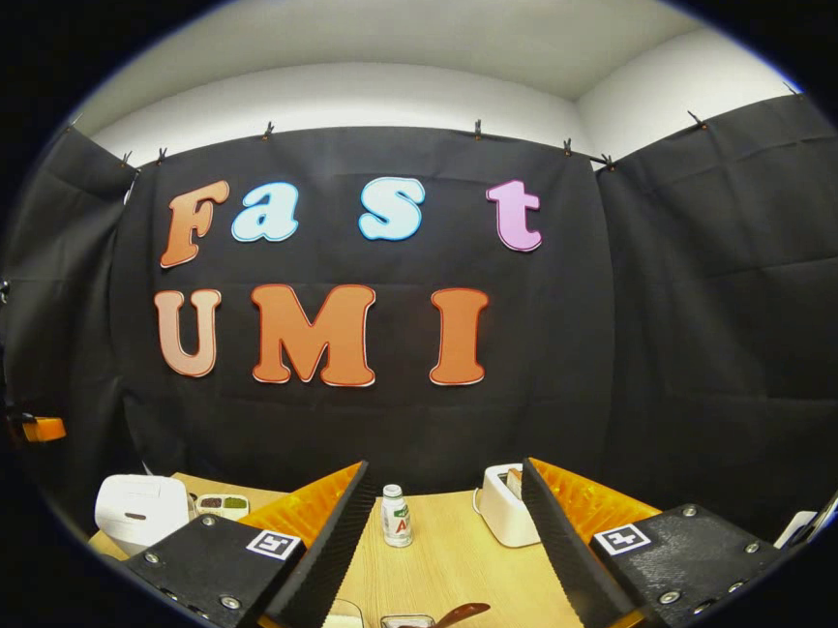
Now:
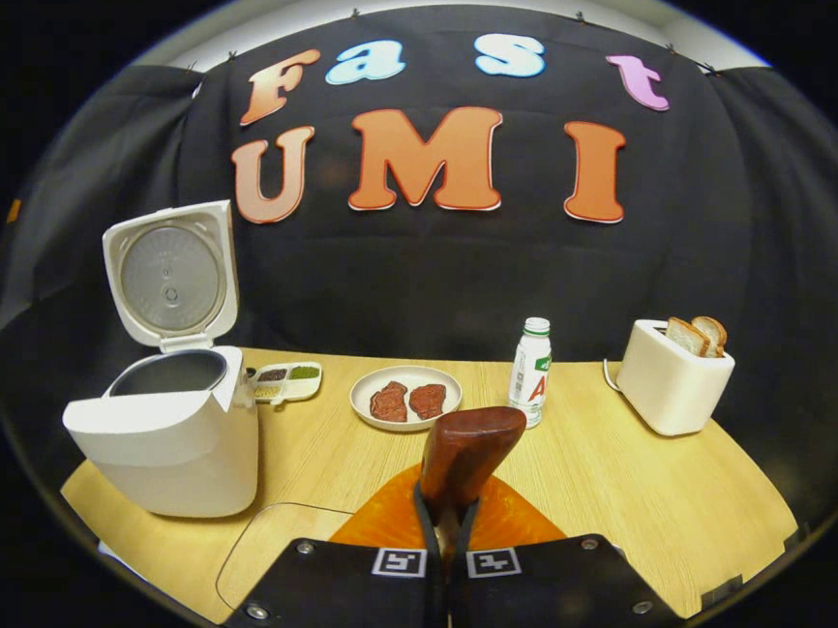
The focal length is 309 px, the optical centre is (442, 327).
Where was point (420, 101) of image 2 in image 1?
[307, 274]
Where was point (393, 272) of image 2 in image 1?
[294, 431]
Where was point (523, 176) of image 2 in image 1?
[394, 351]
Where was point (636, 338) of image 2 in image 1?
[486, 480]
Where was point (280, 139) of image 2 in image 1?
[193, 297]
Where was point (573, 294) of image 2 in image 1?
[443, 443]
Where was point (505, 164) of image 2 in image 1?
[378, 342]
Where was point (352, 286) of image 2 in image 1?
[264, 440]
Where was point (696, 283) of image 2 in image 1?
[558, 416]
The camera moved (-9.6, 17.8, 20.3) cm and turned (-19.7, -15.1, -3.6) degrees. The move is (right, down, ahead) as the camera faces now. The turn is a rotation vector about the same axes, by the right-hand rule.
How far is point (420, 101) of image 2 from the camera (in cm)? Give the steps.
Same point in image 1: (307, 274)
Lens distortion: too large to triangulate
Depth by eye ≈ 56.6 cm
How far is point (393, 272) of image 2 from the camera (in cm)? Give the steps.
Same point in image 1: (294, 431)
Lens distortion: too large to triangulate
Depth by eye ≈ 73.3 cm
